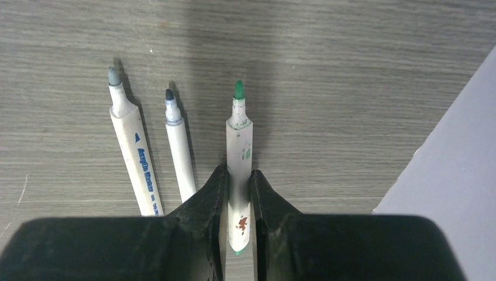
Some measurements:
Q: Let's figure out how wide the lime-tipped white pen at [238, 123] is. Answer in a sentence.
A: The span of the lime-tipped white pen at [238, 123] from edge to edge is 1.2 cm.
